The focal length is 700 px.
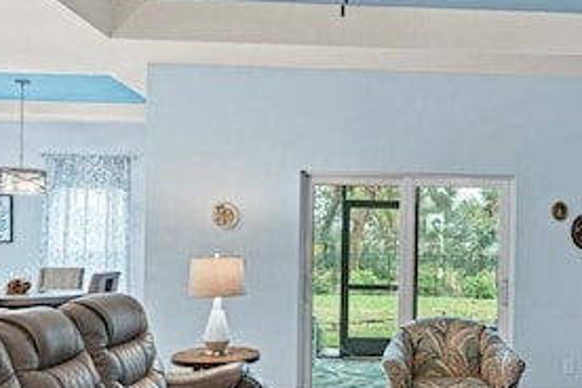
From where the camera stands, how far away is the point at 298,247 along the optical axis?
5.92 metres

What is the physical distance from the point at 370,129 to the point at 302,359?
2.01m

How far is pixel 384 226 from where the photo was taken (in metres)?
5.99

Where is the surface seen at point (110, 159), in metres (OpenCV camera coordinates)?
(-2.07, -0.39, 8.87)

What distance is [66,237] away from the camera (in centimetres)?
880

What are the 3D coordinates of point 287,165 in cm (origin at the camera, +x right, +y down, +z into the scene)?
(0, -23, 595)

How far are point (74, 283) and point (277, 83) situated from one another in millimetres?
3413

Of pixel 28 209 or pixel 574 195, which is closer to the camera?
pixel 574 195

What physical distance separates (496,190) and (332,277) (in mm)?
1602

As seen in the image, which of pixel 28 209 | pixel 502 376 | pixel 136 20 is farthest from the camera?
pixel 28 209

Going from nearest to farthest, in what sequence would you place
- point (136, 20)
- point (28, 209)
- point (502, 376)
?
1. point (502, 376)
2. point (136, 20)
3. point (28, 209)

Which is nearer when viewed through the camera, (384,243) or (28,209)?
(384,243)

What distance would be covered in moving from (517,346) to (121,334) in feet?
10.8

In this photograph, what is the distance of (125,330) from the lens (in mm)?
4054

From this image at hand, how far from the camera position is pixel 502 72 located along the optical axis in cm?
566

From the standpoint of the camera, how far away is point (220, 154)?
6005mm

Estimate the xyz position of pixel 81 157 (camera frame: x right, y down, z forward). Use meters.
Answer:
(-2.40, -0.41, 8.91)

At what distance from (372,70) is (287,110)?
77 cm

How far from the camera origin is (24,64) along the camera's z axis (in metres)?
6.22

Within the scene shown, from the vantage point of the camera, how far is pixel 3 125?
9.14 m

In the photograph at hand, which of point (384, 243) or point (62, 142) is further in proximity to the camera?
point (62, 142)

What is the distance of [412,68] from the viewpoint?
573 cm

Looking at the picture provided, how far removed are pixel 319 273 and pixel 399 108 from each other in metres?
1.56
